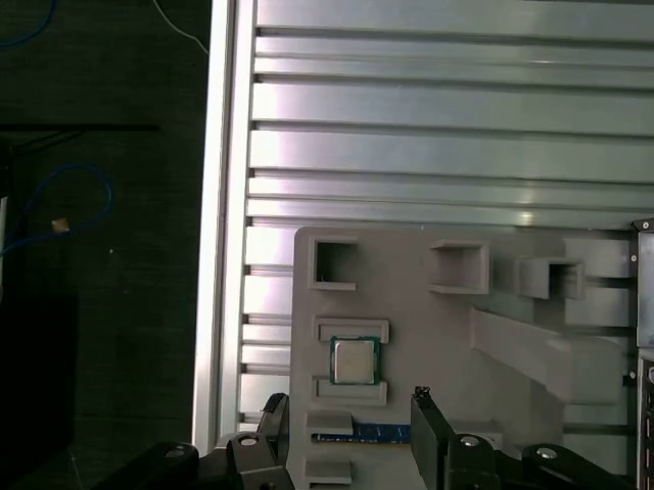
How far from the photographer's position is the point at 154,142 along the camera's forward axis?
1194 mm

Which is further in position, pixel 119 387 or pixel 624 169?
pixel 119 387

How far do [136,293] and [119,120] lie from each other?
0.518 metres

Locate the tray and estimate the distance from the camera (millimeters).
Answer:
(429, 338), 320 millimeters

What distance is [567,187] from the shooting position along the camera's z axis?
13.03 inches

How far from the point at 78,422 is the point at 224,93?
1219 millimetres

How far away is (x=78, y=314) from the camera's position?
1172mm

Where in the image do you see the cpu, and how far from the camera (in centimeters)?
(355, 359), 30.5 centimeters

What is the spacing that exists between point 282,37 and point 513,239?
0.831 ft

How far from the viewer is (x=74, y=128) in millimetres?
1054

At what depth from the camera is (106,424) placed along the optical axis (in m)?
1.160

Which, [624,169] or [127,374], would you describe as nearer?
[624,169]

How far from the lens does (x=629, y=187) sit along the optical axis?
13.02 inches

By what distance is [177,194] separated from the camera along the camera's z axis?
3.897ft

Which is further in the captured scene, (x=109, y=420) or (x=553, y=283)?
(x=109, y=420)

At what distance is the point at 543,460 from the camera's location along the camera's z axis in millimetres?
99

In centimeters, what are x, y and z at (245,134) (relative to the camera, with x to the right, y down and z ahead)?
(-6.7, -9.5, 33.2)

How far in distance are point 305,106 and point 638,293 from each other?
308mm

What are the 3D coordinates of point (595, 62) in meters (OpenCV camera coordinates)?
(0.224, -0.156, 0.334)
